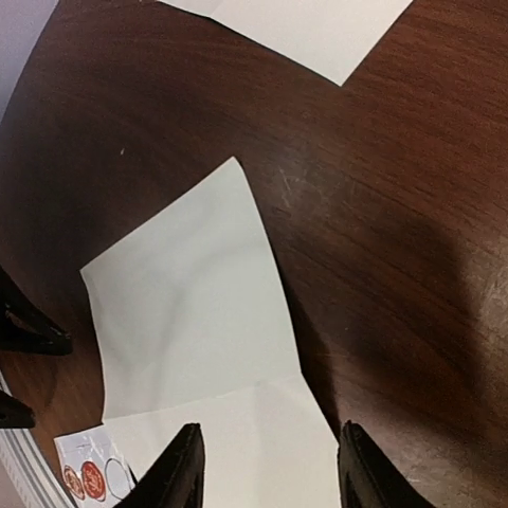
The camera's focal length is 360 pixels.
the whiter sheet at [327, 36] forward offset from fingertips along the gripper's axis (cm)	11.9
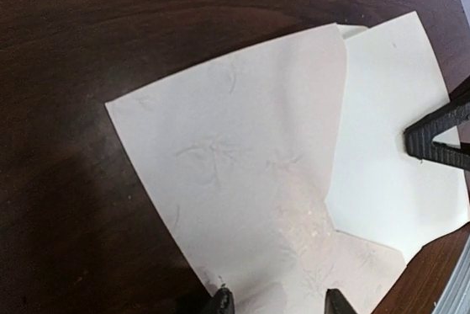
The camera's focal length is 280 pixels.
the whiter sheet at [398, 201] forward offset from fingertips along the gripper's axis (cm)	6.9
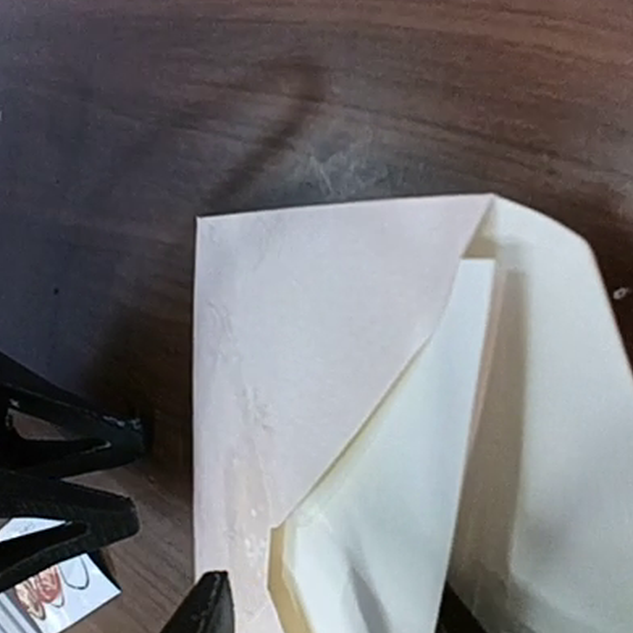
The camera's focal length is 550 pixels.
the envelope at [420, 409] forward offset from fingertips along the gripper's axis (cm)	3.5
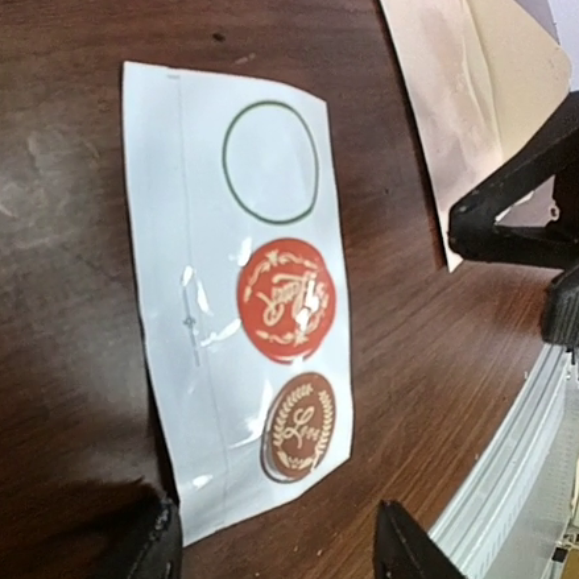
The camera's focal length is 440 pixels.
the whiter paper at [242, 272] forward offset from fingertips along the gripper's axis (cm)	3.7
